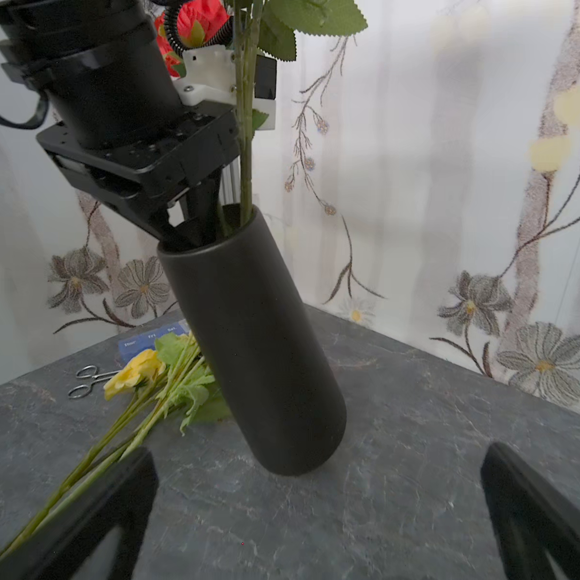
1. With x increasing to the right across the image, is the x-coordinate of the black vase at (237, 295) less than that of the big green leaf at (333, 25)?
yes
2. Were the photo printed and hung upside down on a wall, which of the black vase at (237, 295) or the big green leaf at (333, 25) would be seen nearer the ceiling?
the black vase
3. In a pixel editor, which arrow, left or right, would you hold to drag a marker placed on the black vase at (237, 295) over to the big green leaf at (333, 25)?
right
